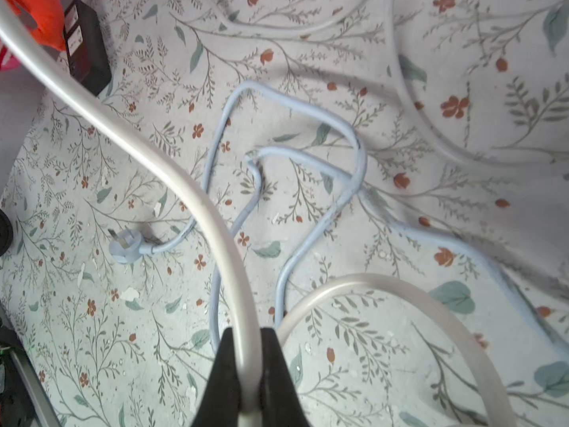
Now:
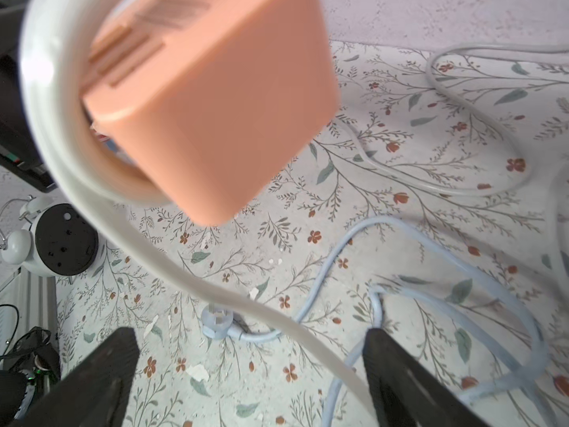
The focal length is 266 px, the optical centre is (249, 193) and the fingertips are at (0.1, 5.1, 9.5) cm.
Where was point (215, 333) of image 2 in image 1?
[126, 257]
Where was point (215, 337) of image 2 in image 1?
[130, 260]
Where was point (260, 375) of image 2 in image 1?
[177, 274]
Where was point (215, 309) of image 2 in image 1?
[120, 237]
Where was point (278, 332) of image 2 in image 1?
[183, 233]
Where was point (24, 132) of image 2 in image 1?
out of view
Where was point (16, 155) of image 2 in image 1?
out of view
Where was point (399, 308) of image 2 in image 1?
[276, 169]
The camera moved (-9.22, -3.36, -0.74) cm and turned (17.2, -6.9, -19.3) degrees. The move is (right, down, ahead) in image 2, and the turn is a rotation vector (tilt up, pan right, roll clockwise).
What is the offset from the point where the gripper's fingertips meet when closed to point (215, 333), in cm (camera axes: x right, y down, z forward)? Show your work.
In image 1: (126, 257)
Lens distortion: small
Corrected for the turn = (126, 257) rotated by (-17.2, 6.9, 19.3) degrees = (125, 299)
Shift in x = 125 - 215 = -90 px
Pixels from centre = 125 - 249 = -124 px
Depth = (focal length * move right - pixels from centre * move ahead) / shift = (266 * (-9.22) - (-124) * (-0.74)) / (-90) = (-2452.52 - 91.76) / (-90) = -2544.28 / (-90) = 28.3 cm
Right of the camera ≈ -3.6 cm
Down from the camera ≈ 13.9 cm
From the fingertips = (right, down, depth) - fingertips = (-3.6, 13.9, 28.3) - (0.1, 5.1, 9.5) = (-3.7, 8.8, 18.8) cm
If I closed now, would that point be between the fingertips? no
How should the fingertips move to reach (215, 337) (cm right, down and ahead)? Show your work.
In image 1: (130, 260)
Lens distortion: small
Corrected for the turn = (130, 260) rotated by (-17.2, 6.9, 19.3) degrees = (127, 304)
Shift in x = 127 - 215 = -88 px
Pixels from centre = 127 - 249 = -122 px
Depth = (focal length * move right - pixels from centre * move ahead) / shift = (266 * (-9.22) - (-122) * (-0.74)) / (-88) = (-2452.52 - 90.28) / (-88) = -2542.8 / (-88) = 28.9 cm
Right of the camera ≈ -3.7 cm
Down from the camera ≈ 14.6 cm
From the fingertips = (right, down, depth) - fingertips = (-3.7, 14.6, 28.9) - (0.1, 5.1, 9.5) = (-3.8, 9.5, 19.4) cm
If I closed now, would that point be between the fingertips? no
